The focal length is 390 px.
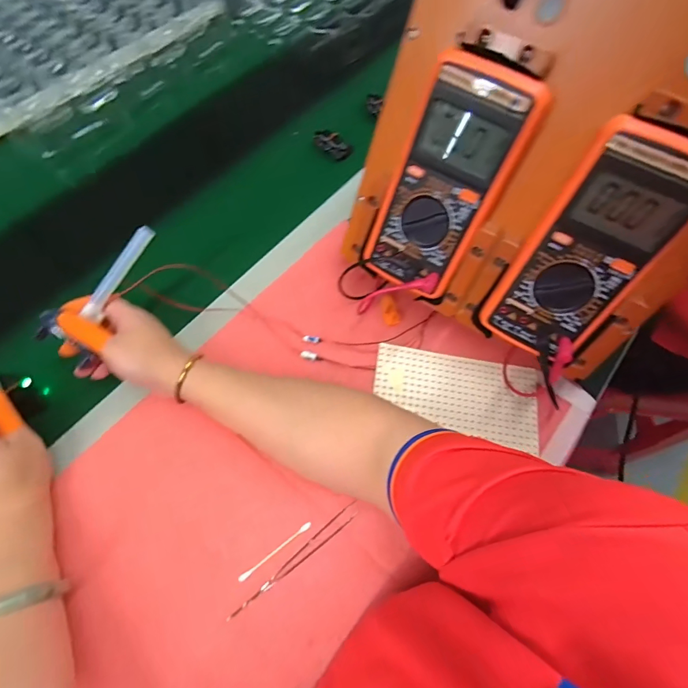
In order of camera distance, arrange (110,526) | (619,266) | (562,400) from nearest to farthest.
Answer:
(619,266) → (110,526) → (562,400)

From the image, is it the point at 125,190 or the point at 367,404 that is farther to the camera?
the point at 125,190

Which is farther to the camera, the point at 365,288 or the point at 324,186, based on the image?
the point at 324,186

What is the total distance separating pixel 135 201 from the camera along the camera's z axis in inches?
23.89

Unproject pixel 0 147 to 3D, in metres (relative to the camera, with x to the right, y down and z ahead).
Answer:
(-0.453, -0.259, 0.516)

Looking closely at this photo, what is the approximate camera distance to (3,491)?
0.303 meters

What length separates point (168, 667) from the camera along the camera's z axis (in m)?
0.304

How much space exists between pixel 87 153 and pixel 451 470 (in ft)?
2.083

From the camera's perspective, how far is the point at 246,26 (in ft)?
2.075

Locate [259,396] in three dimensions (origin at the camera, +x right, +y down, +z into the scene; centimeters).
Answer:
(-7.2, 4.5, 33.2)

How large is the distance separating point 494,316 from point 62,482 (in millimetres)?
416

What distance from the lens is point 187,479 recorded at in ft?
1.191

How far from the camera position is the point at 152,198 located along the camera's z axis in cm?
62.3

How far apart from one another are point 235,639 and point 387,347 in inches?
11.28

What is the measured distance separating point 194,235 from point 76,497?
31.2cm

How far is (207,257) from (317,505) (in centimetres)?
33.1

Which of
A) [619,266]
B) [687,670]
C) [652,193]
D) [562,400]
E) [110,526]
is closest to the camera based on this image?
[687,670]

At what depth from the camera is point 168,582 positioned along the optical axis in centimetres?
33.0

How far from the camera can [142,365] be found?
0.340 meters

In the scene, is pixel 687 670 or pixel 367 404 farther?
pixel 367 404

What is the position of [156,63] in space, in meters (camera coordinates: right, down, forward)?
(-0.282, -0.421, 0.587)

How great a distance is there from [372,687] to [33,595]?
24.3 centimetres

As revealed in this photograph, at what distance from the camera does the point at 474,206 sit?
0.316 meters
